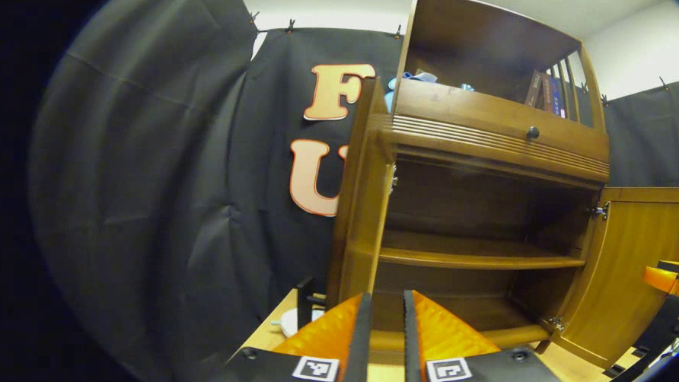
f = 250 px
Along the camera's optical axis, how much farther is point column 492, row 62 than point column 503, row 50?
96 millimetres
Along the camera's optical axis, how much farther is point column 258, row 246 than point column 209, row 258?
193 millimetres
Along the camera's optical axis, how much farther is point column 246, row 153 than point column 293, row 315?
371 millimetres
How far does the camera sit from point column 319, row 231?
997 millimetres
